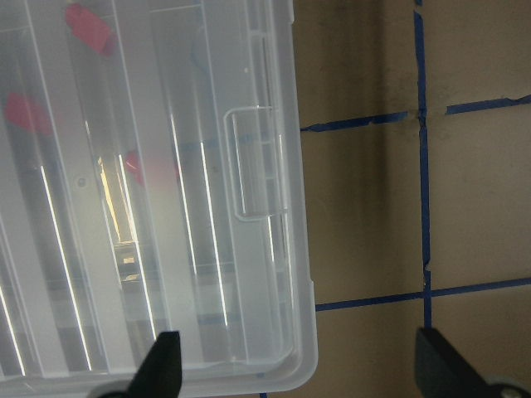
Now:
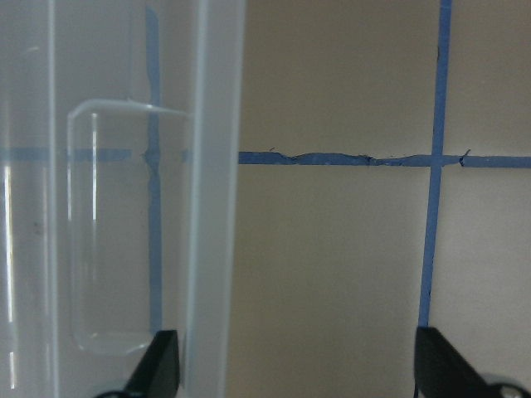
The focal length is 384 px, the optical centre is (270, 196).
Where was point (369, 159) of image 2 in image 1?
out of view
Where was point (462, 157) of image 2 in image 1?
out of view
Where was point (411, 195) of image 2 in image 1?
out of view
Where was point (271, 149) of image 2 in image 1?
[502, 96]
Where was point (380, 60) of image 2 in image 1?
out of view
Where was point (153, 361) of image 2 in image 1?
on the gripper
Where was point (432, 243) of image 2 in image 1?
out of view
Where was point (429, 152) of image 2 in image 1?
out of view
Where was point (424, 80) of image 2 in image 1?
out of view
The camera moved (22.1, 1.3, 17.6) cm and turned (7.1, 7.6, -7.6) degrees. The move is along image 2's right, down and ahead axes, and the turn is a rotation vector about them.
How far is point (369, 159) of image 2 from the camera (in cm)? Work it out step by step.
Same point in image 1: out of view, so can't triangulate
Depth by eye ≈ 32.8 cm
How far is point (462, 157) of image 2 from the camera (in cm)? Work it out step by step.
Same point in image 1: out of view, so can't triangulate
Depth by eye ≈ 33.6 cm
